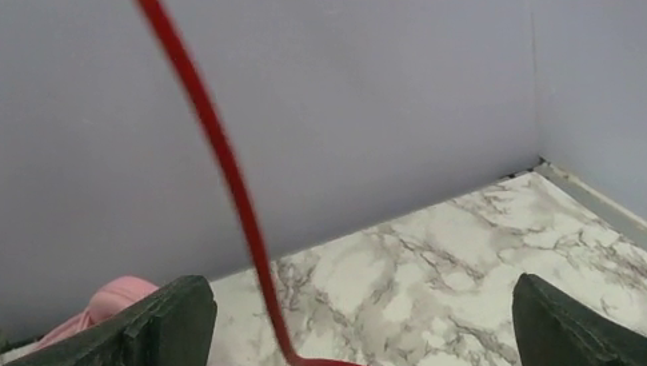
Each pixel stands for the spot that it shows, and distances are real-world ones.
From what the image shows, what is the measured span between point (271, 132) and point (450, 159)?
0.812 ft

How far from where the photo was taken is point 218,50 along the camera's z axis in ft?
2.148

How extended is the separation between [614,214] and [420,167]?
0.826 feet

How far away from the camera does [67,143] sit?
0.659 metres

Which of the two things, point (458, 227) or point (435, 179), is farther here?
point (435, 179)

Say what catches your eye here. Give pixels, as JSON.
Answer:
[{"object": "red cable", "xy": [239, 197]}]

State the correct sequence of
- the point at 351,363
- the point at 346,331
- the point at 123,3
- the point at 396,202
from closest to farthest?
the point at 351,363 → the point at 346,331 → the point at 123,3 → the point at 396,202

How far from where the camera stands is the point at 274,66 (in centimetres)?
67.6

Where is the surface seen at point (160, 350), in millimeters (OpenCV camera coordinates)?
(-32, 33, 115)

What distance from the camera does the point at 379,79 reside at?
712 millimetres

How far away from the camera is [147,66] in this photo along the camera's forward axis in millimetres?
646

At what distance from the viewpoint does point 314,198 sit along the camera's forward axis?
75.4 centimetres

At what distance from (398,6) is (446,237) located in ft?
0.907

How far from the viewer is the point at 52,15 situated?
60.6cm

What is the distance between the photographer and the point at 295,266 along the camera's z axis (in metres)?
0.697

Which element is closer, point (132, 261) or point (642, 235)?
point (642, 235)

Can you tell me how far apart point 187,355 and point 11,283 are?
2.218 feet

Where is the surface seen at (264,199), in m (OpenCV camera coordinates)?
(-0.072, 0.022, 0.739)
